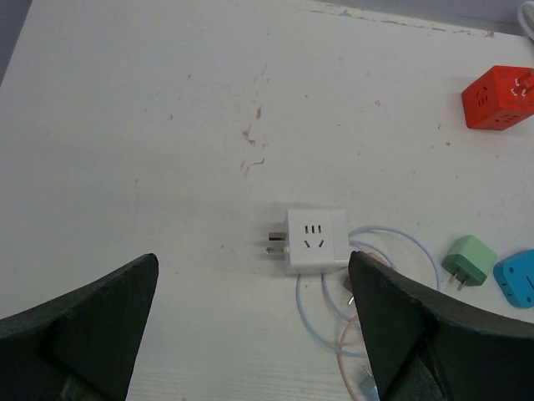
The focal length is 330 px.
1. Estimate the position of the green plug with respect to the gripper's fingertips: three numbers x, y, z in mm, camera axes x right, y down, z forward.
(228, 40, 211)
